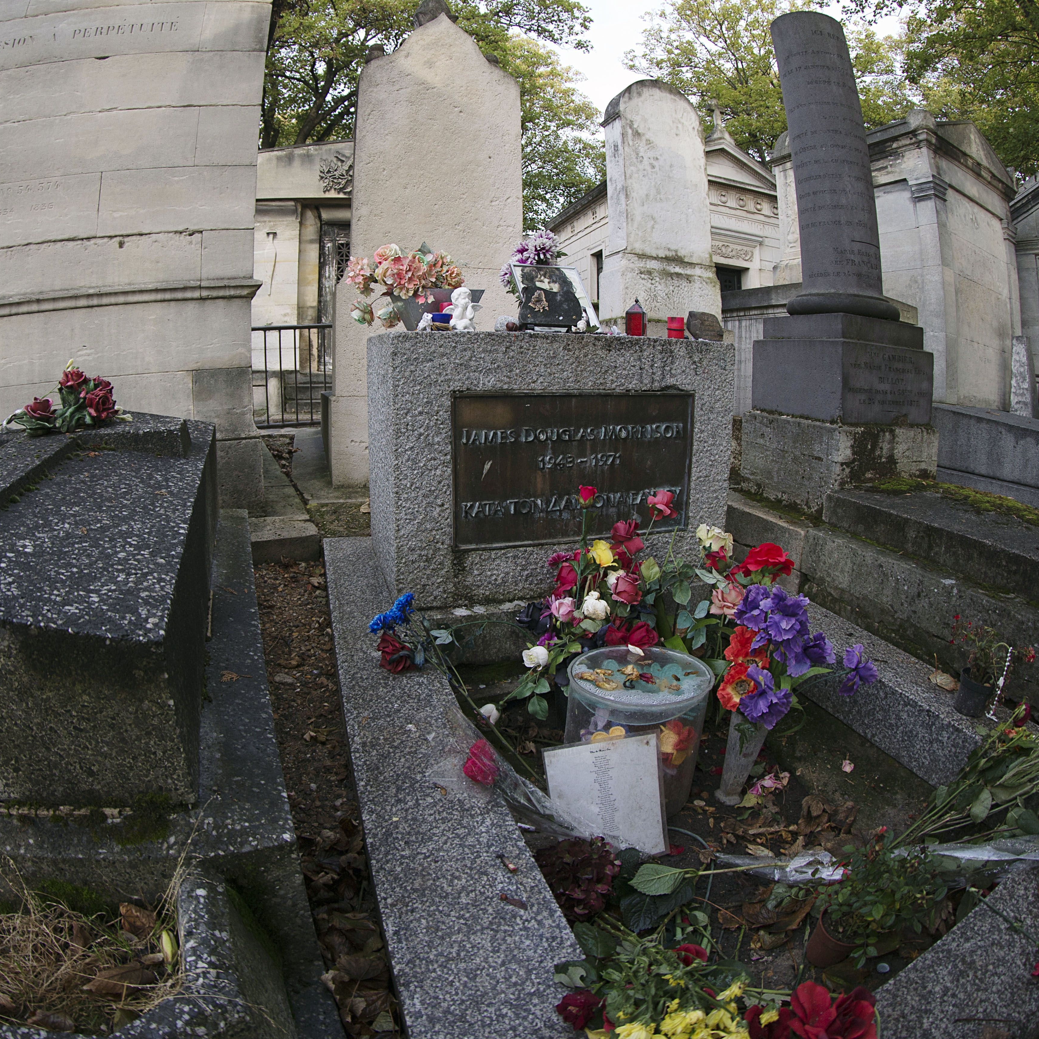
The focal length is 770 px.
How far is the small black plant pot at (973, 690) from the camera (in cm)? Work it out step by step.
Edge pixels: (965, 667), (979, 717)
Actual size: about 18.2 cm
Apparent size = sqrt((979 - 965)^2 + (717 - 667)^2) = 52 px
Distance from the camera = focal length * actual size / apparent size = 770 * 18.2 / 52 = 269.5 cm
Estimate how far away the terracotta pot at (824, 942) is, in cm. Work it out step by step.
Edge pixels: (819, 917), (856, 947)
Actual size: about 11.7 cm
Apparent size = sqrt((856 - 819)^2 + (947 - 917)^2) = 48 px
Distance from the camera = focal length * actual size / apparent size = 770 * 11.7 / 48 = 187.7 cm
